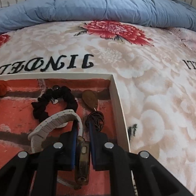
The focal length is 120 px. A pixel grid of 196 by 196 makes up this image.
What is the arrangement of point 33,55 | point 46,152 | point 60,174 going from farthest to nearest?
point 33,55 → point 60,174 → point 46,152

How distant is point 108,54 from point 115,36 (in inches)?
4.79

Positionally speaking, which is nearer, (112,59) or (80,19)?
(112,59)

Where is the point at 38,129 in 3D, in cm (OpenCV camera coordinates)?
(-6.1, 3.4, 10.7)

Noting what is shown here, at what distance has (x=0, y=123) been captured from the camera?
13.5 cm

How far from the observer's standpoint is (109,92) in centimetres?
19.5

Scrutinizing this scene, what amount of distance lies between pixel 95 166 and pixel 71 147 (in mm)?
23

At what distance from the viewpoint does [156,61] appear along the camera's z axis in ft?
0.887

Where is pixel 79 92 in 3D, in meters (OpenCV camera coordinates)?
(-0.031, -0.009, 0.191)

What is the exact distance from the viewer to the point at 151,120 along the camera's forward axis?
0.170 m

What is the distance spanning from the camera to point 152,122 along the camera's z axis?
0.551ft

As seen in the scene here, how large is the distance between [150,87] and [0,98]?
0.951 feet

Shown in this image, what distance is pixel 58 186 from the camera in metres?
0.103

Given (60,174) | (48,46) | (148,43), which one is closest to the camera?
(60,174)

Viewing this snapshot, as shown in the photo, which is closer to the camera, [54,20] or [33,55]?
[33,55]

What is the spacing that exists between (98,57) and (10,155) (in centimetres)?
26.0

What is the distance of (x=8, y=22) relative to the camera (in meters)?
0.351

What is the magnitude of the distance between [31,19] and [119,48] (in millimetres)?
456

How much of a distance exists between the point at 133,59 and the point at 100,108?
15.3 cm

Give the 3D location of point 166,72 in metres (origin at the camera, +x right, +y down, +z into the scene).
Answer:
(0.172, -0.060, 0.247)

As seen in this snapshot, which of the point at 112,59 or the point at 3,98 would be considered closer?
the point at 3,98

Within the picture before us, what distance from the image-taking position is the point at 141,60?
0.823 ft

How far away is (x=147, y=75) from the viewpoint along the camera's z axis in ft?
0.743
